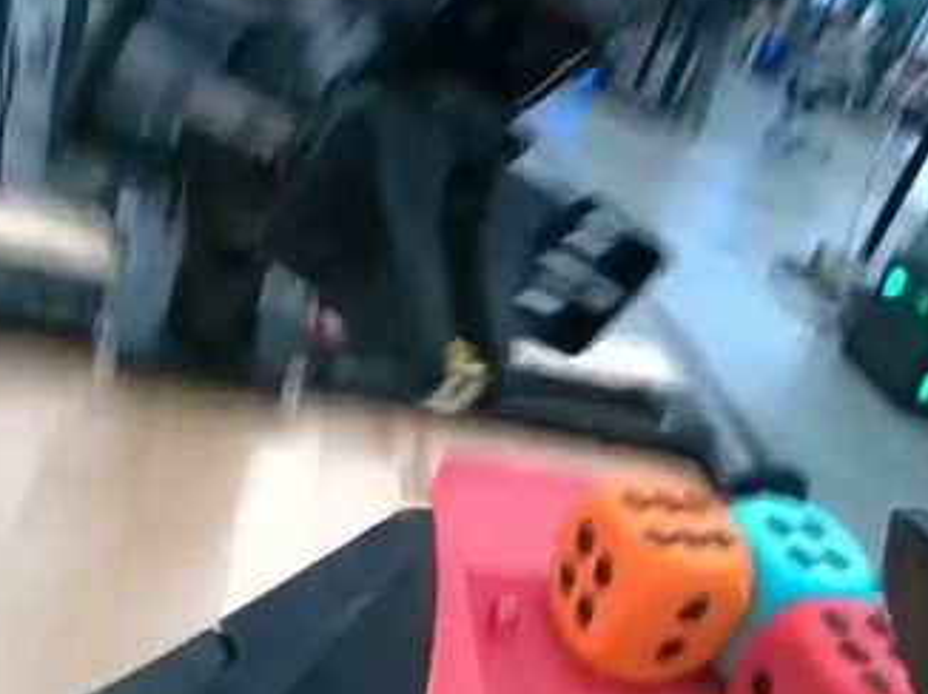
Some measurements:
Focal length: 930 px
Question: In image terms, which way, right or left, should the gripper shift to go from the red die near <815, 686> over to the big orange die near <653, 556>?
Answer: left

Question: In standard image pixel coordinates, would the check x(the big orange die near <653, 556>) < x(the red die near <815, 686>) pass?
Answer: yes

Question: Rotating the picture 90 degrees counterclockwise, which would sit farther right, the red die near <815, 686> or the big orange die near <653, 556>?
Answer: the red die

